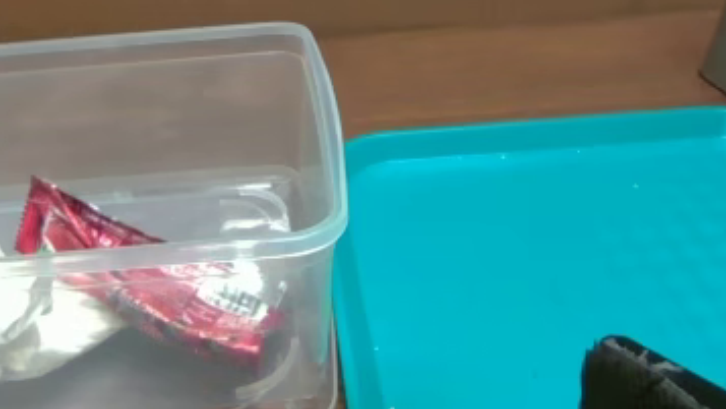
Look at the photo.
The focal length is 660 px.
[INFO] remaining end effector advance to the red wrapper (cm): 12.0
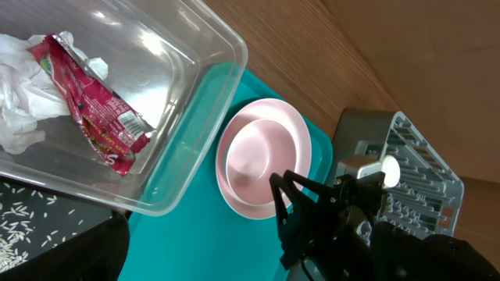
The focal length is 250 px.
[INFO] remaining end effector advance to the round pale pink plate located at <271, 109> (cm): 30.2
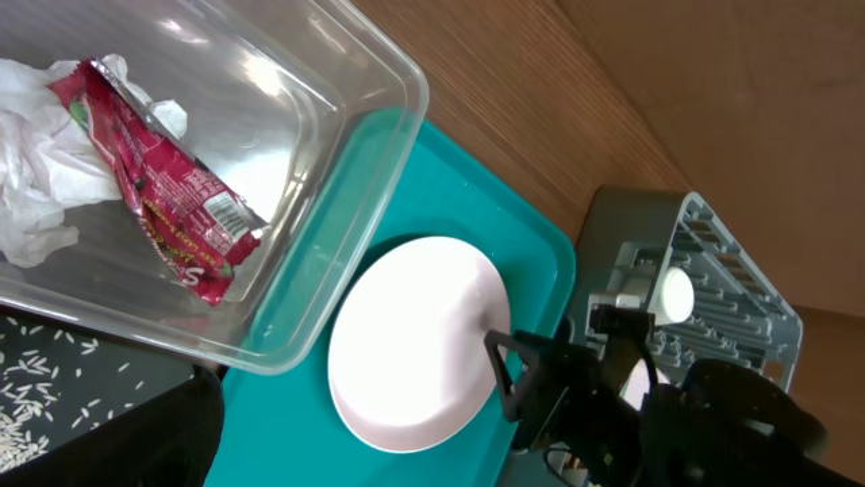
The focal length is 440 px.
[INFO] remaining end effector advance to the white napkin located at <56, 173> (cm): 13.7
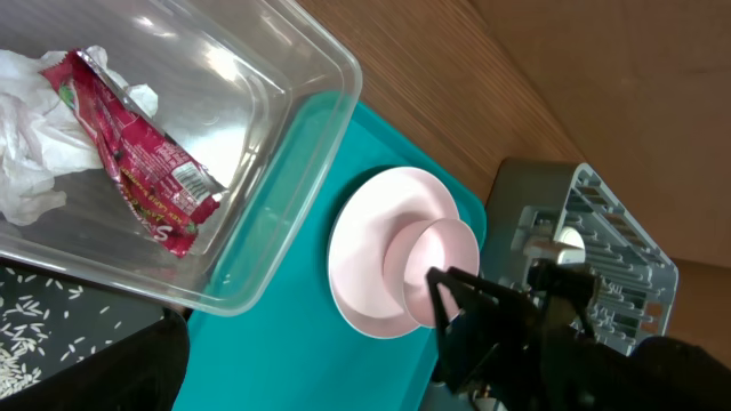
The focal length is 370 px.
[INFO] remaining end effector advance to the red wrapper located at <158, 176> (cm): 16.8
